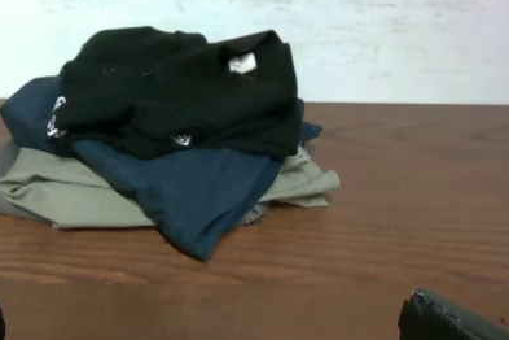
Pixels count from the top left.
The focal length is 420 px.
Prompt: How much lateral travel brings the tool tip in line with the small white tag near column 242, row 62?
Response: I need to move sideways to line up with the small white tag near column 242, row 62, and the move is 39 mm to the right.

